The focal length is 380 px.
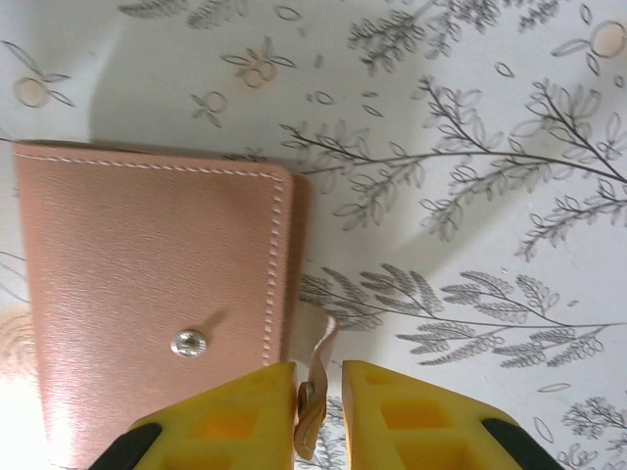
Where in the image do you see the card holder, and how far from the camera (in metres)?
(148, 284), 0.101 metres

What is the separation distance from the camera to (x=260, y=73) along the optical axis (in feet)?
0.347

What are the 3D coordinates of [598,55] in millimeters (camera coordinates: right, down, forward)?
(77, -49, 104)

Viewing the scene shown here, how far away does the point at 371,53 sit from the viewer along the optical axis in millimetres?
104

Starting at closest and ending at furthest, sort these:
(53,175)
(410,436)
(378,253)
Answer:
1. (410,436)
2. (53,175)
3. (378,253)

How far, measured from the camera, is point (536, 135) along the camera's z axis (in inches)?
4.32

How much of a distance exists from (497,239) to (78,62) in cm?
13.3

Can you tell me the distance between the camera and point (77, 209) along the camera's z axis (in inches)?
3.72

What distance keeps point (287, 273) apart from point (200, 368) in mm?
38

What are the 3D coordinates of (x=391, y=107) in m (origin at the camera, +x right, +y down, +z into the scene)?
(0.021, -0.036, 0.108)

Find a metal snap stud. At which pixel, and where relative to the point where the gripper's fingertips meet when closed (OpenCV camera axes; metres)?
(189,342), offset (-0.037, -0.006, 0.013)

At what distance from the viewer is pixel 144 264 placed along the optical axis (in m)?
0.099

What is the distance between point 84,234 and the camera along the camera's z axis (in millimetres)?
96

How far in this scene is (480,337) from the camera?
0.129 meters

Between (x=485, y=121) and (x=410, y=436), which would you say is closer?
(x=410, y=436)

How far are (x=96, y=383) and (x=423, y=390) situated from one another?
0.094 meters

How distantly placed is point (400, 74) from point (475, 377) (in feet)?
0.341

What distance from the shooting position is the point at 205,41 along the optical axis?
10.3cm

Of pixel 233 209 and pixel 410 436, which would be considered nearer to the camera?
pixel 410 436
